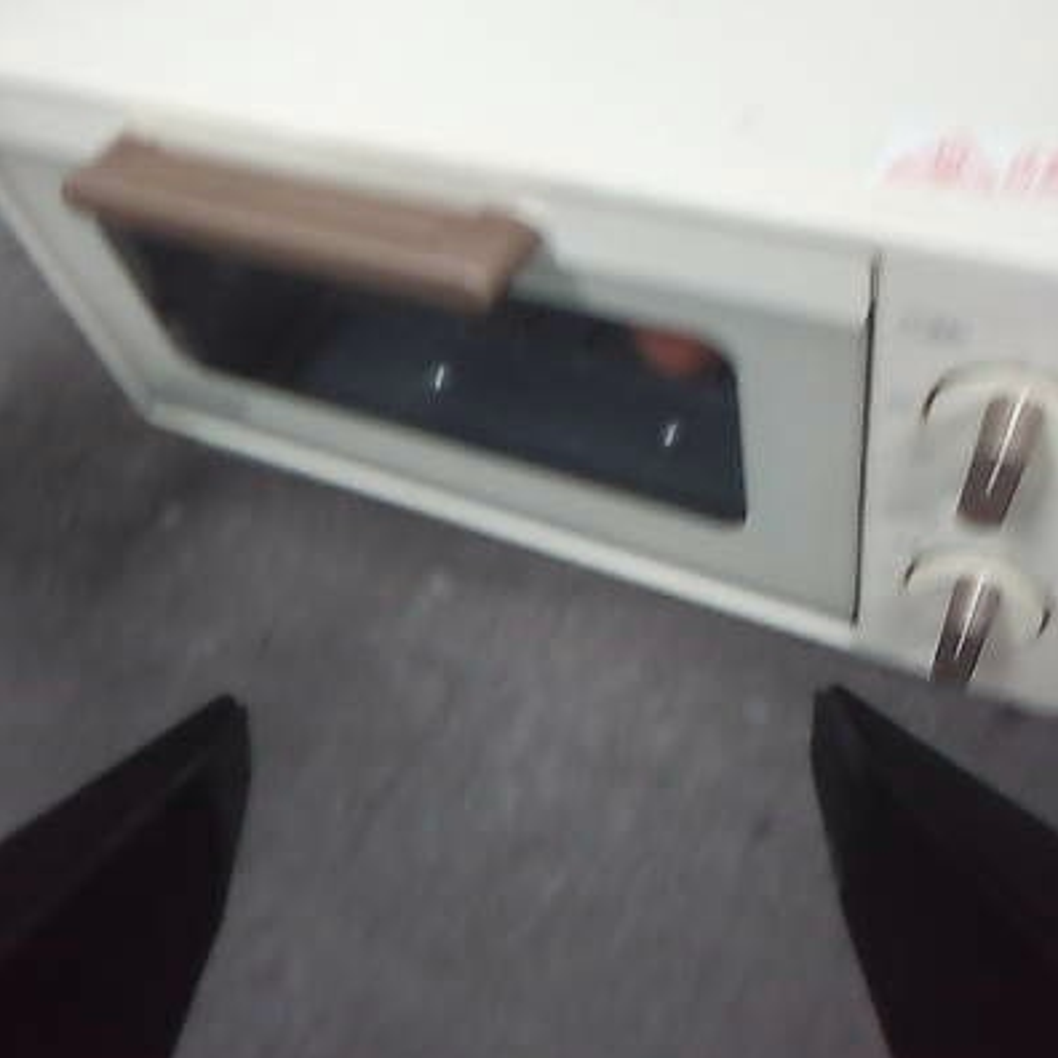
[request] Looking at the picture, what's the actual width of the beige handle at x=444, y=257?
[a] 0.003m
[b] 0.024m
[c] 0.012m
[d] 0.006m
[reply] [b] 0.024m
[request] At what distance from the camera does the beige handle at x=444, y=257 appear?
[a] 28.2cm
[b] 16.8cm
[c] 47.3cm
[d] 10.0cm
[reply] [a] 28.2cm
